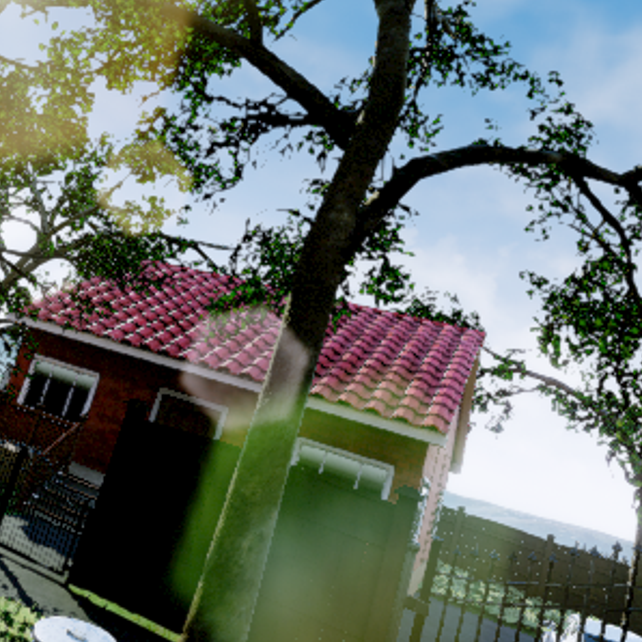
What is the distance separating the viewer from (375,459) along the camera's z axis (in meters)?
14.4

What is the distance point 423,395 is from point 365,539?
21.8ft

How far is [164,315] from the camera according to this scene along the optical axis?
17191 mm

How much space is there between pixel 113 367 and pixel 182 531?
774 centimetres

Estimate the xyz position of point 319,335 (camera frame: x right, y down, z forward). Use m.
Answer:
(-0.07, 0.12, 6.84)

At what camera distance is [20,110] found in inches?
282

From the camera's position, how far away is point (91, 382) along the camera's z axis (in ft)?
52.5

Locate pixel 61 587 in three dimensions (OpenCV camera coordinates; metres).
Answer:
(-3.56, 3.59, 9.14)

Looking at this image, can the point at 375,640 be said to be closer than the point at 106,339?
Yes

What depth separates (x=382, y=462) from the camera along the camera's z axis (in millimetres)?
14367

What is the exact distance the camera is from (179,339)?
619 inches

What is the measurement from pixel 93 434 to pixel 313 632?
8866 mm

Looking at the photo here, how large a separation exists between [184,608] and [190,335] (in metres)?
8.07

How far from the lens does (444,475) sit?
71.4 feet

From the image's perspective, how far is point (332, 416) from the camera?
14.8 m

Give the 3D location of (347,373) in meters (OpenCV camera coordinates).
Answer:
(0.43, 1.10, 15.59)

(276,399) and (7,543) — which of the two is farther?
(7,543)

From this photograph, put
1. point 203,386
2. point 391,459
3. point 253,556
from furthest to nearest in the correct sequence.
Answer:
point 203,386 > point 391,459 > point 253,556

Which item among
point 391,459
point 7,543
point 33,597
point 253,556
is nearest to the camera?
point 253,556

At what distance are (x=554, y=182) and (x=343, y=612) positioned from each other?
16.5 meters

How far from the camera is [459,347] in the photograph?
702 inches

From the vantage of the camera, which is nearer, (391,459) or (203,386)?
(391,459)

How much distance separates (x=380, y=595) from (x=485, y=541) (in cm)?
2315
